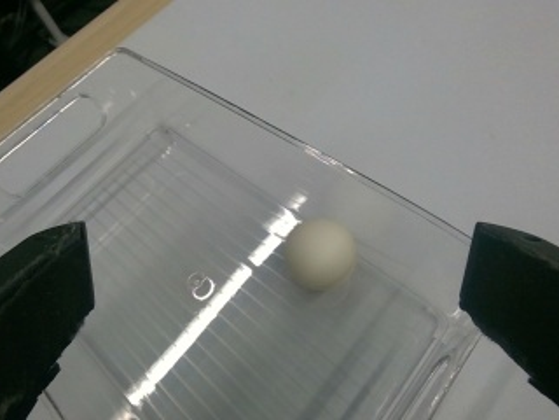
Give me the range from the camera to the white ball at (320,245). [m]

~0.209 meters

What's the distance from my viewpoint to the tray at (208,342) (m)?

~0.224 meters

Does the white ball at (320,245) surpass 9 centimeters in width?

No

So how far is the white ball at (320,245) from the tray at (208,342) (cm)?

~8.7 centimeters

